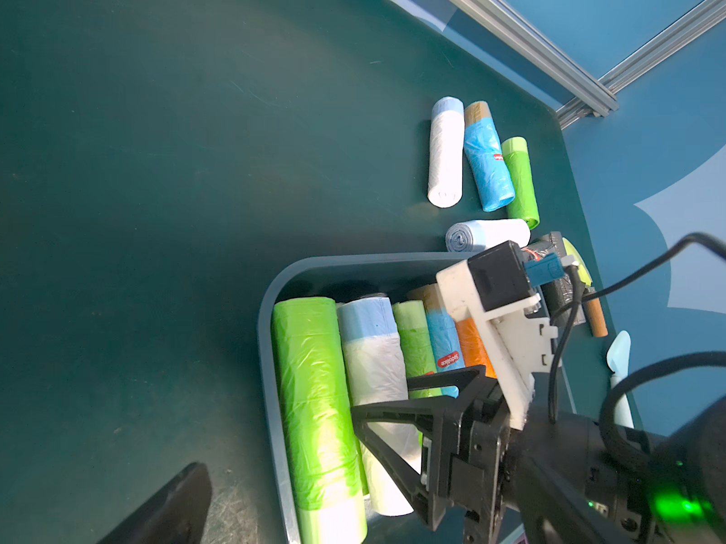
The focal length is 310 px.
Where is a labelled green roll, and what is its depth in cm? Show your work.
Position in the image: (516, 153)
Opposite edges: (510, 138), (524, 220)
Size in the image = sqrt((524 - 510)^2 + (220 - 138)^2) = 83 px
True size: about 13.7 cm
Depth = focal length * true size / size in the image = 310 * 13.7 / 83 = 51.2 cm
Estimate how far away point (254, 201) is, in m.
0.288
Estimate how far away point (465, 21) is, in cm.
52.0
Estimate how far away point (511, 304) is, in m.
0.169
